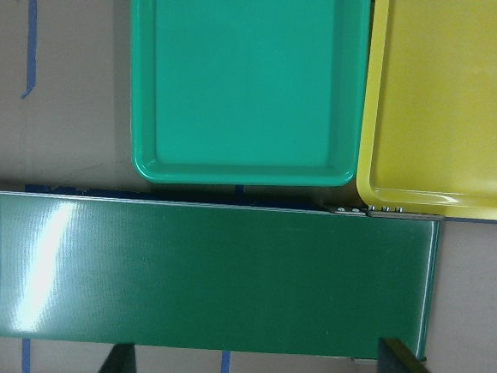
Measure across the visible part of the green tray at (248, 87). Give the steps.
Real span ≈ 24.9 cm
Edges: (132, 93), (363, 93)
Apparent span = 363 - 132 = 231 px
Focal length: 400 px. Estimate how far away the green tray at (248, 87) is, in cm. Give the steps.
Depth = focal length * real span / apparent span = 400 * 24.9 / 231 = 43.1 cm
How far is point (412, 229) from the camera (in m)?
0.403
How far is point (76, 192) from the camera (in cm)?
45.9
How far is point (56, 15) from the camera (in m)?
0.442
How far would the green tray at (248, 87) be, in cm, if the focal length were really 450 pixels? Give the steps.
Depth = focal length * real span / apparent span = 450 * 24.9 / 231 = 48.5 cm
